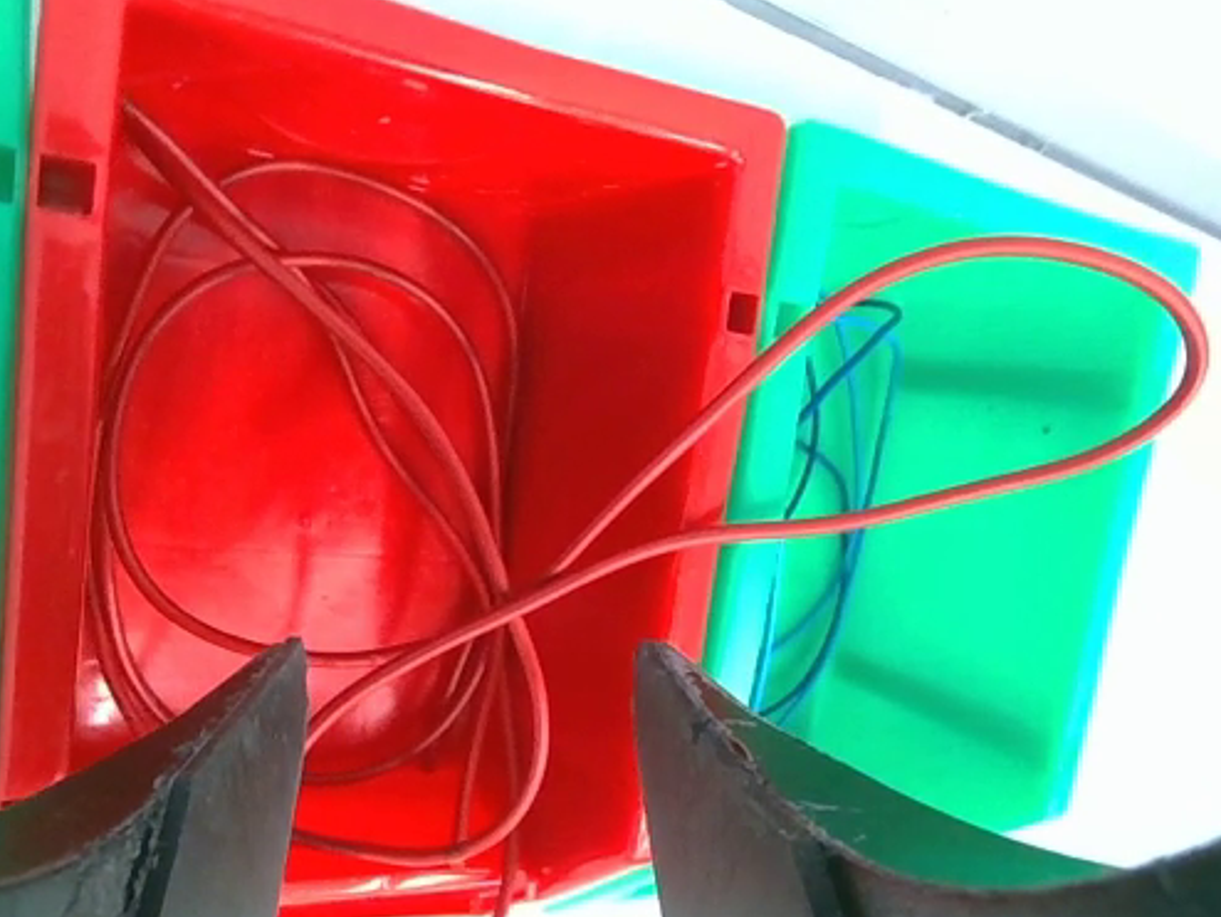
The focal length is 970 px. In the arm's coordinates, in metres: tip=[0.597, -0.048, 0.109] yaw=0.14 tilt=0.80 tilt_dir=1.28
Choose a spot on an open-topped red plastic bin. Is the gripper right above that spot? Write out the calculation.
Open-topped red plastic bin: pixel (423, 149)
Where the gripper would land: (327, 561)
Error right in the picture: about 0.012 m
Error up in the picture: about 0.085 m
Picture right, in the arm's axes = (cos(yaw), sin(yaw)) = (cos(0.14), sin(0.14)) = (0.990, 0.140)
Picture up, in the arm's axes = (-sin(yaw), cos(yaw)) = (-0.140, 0.990)
Move = error right * picture right + error up * picture up = 0.012 * (0.990, 0.140) + 0.085 * (-0.140, 0.990) = (0.000, 0.086) m
Target = tip + move = (0.597, -0.048) + (0.000, 0.086) = (0.597, 0.038) m
Distance to move = sqrt(0.000^2 + 0.086^2) = 0.086 m
Lined up (within 0.02 m)? 0.086 >= 0.02, so no
